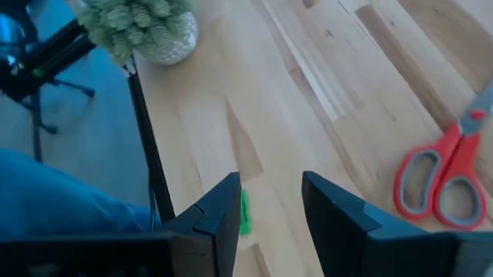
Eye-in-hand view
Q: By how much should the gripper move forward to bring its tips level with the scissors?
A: 120 mm.
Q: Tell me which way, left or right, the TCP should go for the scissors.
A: Right.
